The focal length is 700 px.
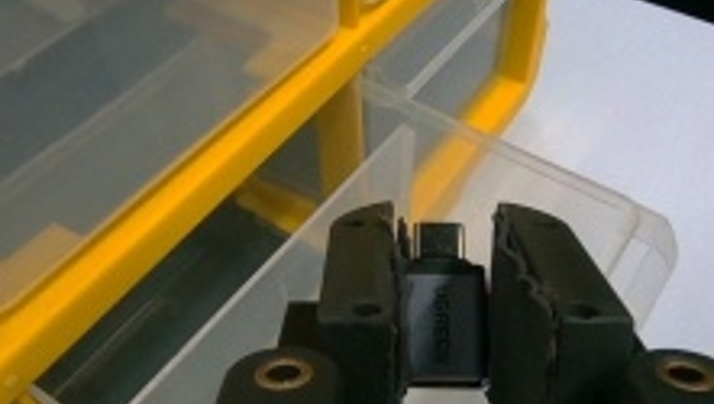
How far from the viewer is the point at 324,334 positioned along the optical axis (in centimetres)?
7.7

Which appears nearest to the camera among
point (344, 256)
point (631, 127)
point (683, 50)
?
point (344, 256)

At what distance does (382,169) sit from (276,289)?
4.7 cm

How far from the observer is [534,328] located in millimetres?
78

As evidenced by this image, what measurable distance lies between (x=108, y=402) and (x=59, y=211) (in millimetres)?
125

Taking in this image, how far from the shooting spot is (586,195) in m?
0.176

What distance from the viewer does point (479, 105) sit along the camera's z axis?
12.36 inches

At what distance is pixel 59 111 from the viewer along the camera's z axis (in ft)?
0.407

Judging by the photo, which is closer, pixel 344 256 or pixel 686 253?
pixel 344 256

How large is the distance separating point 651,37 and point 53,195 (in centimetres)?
34.5

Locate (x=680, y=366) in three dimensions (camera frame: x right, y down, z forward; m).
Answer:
(0.034, 0.017, 0.071)

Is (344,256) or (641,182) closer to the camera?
(344,256)

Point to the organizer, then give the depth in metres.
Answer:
(179,276), 0.269 metres

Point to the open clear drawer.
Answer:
(596, 221)

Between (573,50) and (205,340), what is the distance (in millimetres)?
291

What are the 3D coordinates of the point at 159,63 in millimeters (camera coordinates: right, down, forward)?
(-38, -27, 140)

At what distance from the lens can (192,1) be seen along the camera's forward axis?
5.52 inches

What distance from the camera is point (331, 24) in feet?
0.604

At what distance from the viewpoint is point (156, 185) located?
153mm
